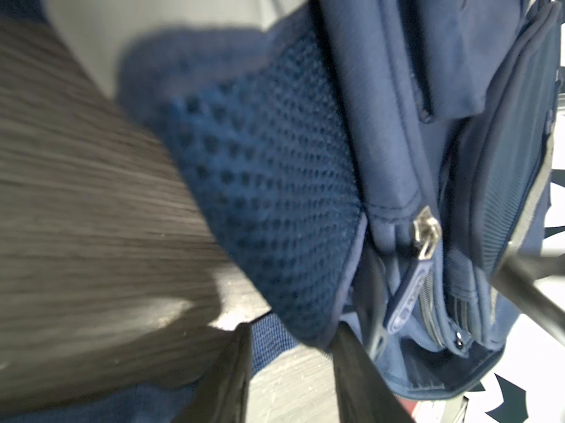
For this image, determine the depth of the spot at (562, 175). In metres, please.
Approx. 0.551 m

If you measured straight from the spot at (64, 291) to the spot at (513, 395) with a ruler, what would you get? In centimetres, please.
Approx. 89.0 cm

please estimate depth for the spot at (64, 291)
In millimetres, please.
Approx. 70 mm

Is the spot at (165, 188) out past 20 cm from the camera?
No

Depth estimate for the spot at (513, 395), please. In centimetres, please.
Approx. 57.1 cm

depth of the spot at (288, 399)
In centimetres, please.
Approx. 14.3 cm

